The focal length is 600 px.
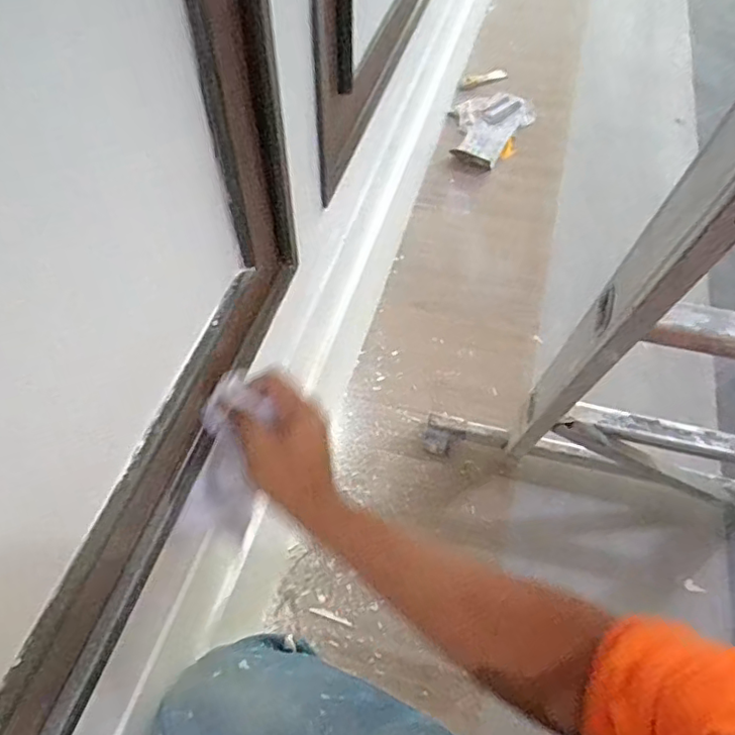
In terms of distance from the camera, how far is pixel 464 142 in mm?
1362

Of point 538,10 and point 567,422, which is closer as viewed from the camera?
point 567,422

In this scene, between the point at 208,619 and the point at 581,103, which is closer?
the point at 208,619

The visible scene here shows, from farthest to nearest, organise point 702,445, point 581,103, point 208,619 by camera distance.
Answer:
1. point 581,103
2. point 702,445
3. point 208,619

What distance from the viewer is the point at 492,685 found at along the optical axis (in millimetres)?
392

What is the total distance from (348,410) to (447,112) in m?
0.843

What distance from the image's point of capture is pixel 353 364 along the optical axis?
40.76 inches

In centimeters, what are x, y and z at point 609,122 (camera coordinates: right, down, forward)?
(56.6, -57.3, 140.1)

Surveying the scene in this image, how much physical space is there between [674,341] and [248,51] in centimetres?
38.1

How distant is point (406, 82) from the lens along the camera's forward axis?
3.330 ft

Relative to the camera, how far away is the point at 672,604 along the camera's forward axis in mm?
804

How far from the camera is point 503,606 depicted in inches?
15.61

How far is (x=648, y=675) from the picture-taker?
30.8 centimetres

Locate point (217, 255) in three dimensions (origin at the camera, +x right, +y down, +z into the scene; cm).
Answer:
(-11.5, -8.6, 45.9)

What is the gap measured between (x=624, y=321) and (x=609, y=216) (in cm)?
93.0

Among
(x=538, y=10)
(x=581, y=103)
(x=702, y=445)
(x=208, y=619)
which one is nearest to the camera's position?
(x=208, y=619)

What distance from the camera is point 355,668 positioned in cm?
75.8

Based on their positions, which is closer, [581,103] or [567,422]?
[567,422]

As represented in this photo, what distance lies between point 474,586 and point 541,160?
116.1cm

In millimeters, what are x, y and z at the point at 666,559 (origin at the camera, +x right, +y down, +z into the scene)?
(412, 265, 825)

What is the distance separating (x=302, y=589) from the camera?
81.2 cm

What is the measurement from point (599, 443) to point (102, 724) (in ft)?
1.848

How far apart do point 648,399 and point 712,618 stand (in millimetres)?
397
